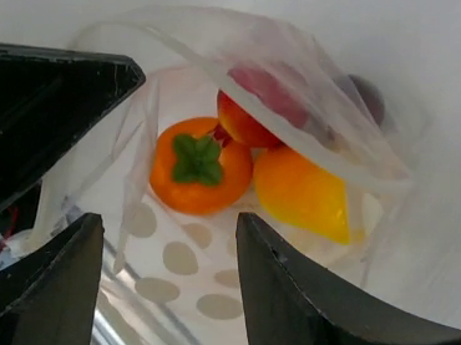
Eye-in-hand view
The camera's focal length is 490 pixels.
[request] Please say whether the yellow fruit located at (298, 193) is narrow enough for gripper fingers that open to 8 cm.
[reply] Yes
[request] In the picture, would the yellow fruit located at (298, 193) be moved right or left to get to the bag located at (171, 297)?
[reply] left
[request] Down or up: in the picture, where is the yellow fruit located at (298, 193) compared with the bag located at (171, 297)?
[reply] up
